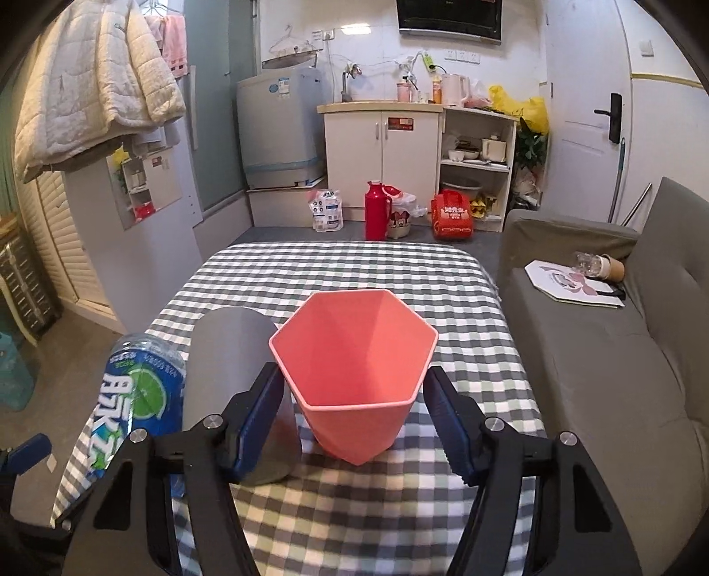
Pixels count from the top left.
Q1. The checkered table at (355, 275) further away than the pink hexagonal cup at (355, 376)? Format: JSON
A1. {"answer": true}

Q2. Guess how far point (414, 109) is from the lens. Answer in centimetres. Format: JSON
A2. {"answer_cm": 129.7}

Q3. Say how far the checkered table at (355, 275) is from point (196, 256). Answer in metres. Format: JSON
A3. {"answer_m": 1.343}

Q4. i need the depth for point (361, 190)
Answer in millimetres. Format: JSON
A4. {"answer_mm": 1670}

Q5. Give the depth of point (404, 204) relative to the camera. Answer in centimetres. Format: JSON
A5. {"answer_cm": 141.8}

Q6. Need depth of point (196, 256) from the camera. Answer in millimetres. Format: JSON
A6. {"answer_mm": 1322}

